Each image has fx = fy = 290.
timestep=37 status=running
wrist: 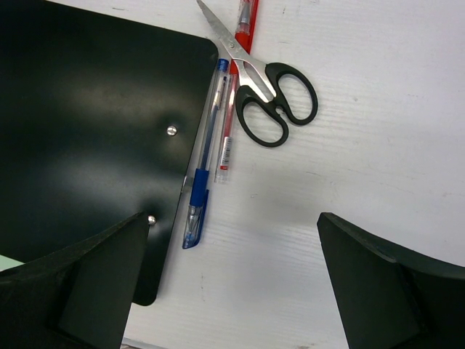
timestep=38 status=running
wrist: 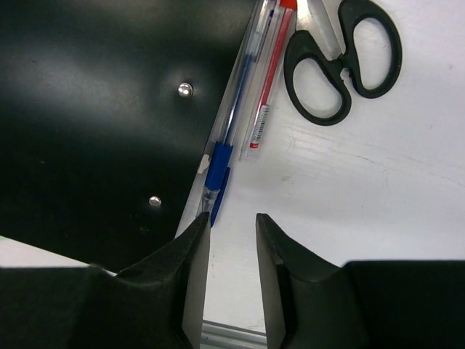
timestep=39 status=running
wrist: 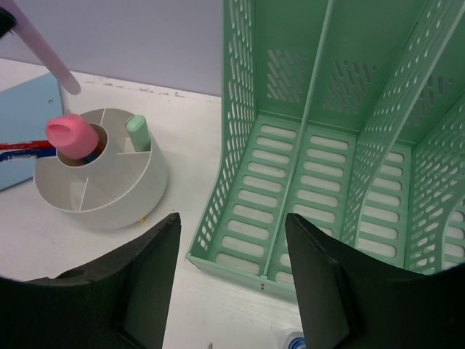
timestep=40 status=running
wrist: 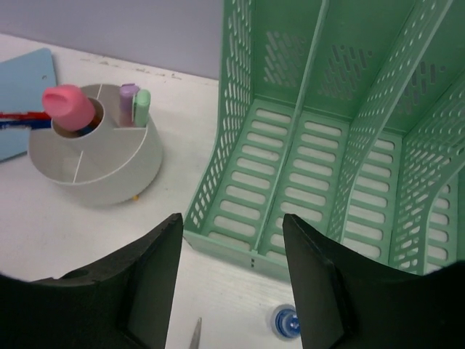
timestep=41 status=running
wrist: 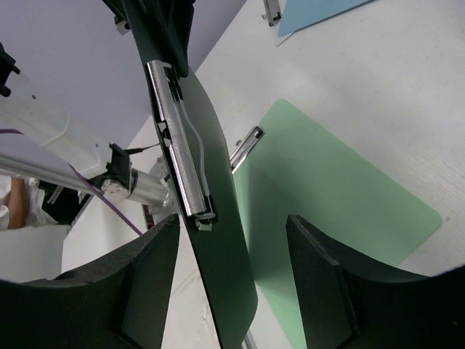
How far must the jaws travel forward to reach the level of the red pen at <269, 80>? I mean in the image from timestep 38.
2.2 in
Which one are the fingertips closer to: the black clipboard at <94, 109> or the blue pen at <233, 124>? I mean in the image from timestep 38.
the blue pen
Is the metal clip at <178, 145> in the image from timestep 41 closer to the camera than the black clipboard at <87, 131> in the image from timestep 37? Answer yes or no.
yes
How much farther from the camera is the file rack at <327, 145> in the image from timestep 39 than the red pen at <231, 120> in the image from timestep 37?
8.5 in
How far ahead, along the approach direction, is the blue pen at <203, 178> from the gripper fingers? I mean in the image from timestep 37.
2.5 in
